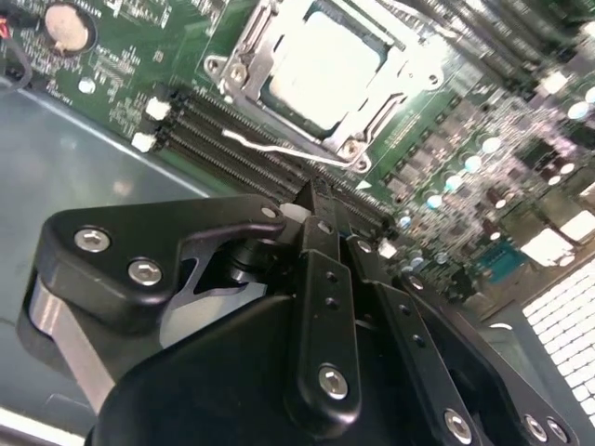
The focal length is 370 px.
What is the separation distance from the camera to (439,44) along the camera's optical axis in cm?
17.1

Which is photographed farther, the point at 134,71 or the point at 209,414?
the point at 134,71

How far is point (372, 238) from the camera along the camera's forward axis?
22.6 centimetres

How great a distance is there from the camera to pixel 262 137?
201 mm

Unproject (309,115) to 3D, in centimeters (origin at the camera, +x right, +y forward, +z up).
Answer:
(0.7, 18.6, 5.3)

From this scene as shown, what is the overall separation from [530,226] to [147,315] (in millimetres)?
203

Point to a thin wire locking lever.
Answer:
(279,149)

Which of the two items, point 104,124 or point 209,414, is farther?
point 104,124

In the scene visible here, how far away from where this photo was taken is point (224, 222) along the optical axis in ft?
0.314

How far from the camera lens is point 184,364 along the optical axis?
61 mm

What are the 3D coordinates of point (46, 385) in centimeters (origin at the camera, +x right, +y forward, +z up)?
(-6.7, 9.8, -4.4)

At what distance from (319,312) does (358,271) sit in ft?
0.114

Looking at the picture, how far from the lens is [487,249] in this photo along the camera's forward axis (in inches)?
9.13

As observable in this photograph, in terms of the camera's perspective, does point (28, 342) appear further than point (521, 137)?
No

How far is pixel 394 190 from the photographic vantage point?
207mm

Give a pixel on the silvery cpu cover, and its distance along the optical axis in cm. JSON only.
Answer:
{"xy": [251, 42], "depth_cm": 17.1}

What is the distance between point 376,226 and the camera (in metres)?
0.224

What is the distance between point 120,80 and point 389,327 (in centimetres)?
18.3

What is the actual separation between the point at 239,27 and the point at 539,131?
0.161 metres
